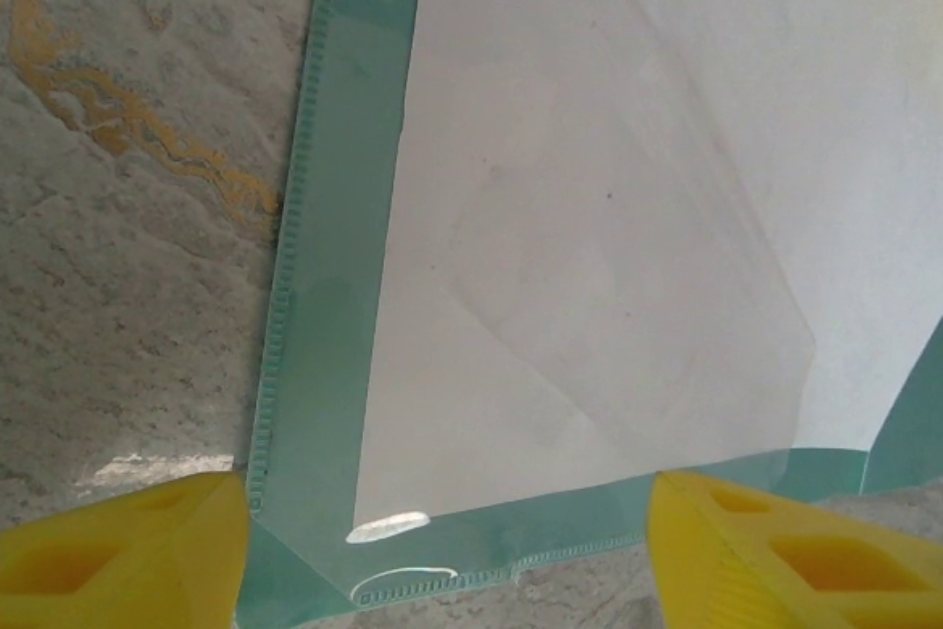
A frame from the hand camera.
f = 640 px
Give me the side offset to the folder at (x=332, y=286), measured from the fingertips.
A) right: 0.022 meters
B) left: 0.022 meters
B
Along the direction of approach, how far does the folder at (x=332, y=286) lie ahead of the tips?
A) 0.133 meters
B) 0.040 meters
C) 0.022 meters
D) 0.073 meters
B
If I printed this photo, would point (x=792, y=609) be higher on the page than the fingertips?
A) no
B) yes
A
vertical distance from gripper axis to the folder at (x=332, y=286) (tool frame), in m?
up: 0.016 meters
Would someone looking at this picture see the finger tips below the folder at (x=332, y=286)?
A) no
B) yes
B
